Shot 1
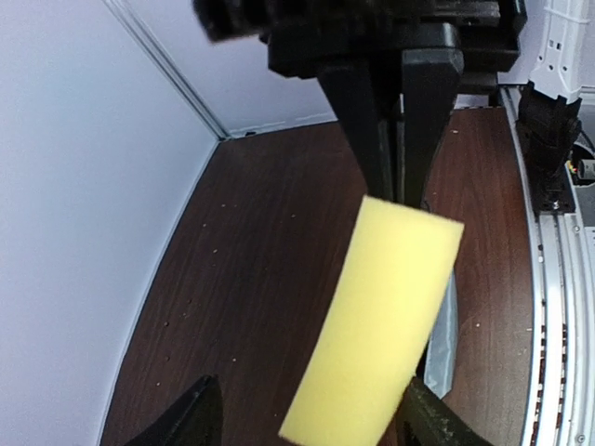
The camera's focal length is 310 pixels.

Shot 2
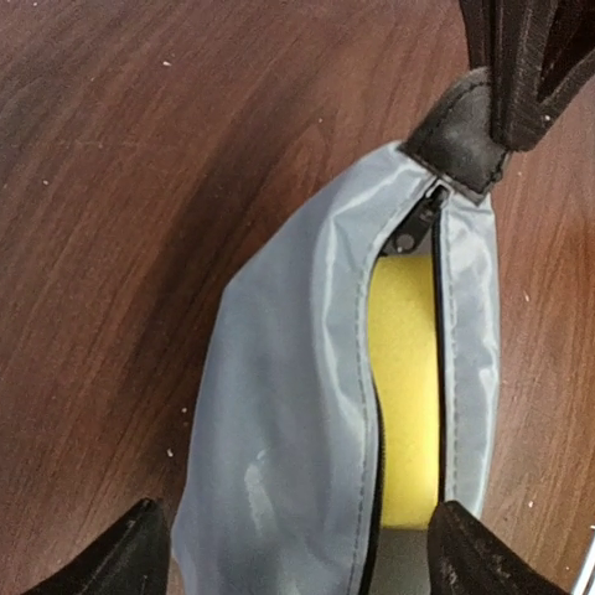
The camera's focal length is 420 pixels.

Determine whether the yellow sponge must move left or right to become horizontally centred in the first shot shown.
left
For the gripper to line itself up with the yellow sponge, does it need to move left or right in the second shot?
right
